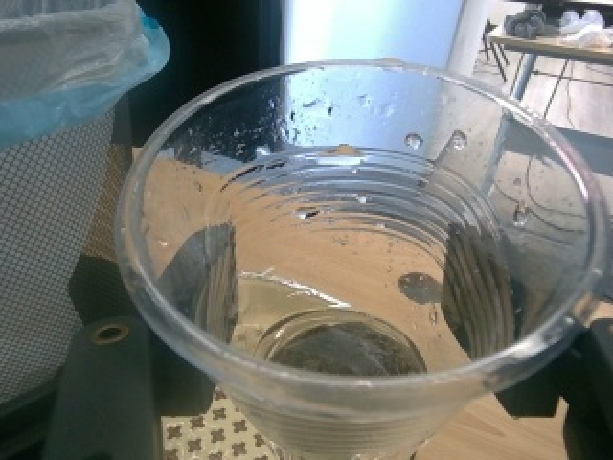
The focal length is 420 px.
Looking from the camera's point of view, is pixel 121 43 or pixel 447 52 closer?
pixel 121 43

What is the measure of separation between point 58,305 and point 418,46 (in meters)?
1.614

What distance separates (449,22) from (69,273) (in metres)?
1.594

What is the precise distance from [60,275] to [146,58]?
149mm

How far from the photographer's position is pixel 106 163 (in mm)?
268

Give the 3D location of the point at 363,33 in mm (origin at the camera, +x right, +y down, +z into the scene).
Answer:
(224, -778, 1643)

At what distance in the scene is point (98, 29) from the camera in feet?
0.663

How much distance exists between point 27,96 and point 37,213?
0.281 feet

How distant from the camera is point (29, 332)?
27.6 cm

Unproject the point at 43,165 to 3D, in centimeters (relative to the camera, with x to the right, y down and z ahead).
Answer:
(-14.4, -3.5, 22.7)

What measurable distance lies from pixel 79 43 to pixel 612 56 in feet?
4.562

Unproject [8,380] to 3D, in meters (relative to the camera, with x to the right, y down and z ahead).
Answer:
(-0.204, 0.103, 0.283)

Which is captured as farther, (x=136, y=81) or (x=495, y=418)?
(x=495, y=418)

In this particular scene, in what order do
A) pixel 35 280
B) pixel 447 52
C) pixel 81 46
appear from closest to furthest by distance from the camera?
1. pixel 81 46
2. pixel 35 280
3. pixel 447 52

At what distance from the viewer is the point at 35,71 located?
0.581 feet

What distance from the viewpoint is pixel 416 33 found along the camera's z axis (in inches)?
61.34

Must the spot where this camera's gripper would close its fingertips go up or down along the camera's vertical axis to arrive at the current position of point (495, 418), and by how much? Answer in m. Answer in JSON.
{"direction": "down", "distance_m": 0.139}

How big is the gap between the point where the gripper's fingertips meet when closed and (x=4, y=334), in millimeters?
259

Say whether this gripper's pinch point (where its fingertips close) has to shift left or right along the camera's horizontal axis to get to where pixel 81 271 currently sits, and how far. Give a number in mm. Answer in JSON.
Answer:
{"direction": "left", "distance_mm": 163}

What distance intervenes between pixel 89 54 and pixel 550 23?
58.06 inches

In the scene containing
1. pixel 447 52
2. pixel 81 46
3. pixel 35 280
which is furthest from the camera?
pixel 447 52

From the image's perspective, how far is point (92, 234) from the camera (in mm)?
279

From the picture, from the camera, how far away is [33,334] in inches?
10.94

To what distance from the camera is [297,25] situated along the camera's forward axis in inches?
68.55

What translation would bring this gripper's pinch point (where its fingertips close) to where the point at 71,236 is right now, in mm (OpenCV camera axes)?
(-158, -2, 152)

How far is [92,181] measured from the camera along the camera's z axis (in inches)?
10.27
